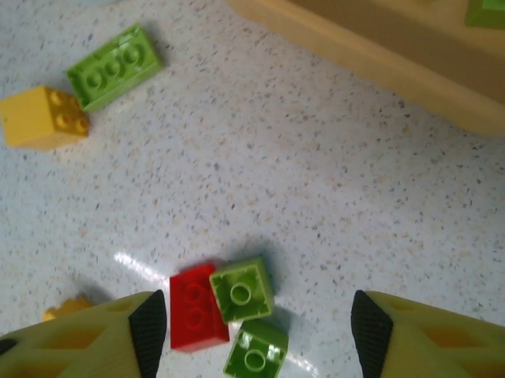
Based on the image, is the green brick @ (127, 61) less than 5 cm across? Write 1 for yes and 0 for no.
1
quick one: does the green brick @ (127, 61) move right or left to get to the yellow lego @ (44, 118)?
left
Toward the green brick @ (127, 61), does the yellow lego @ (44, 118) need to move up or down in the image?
up
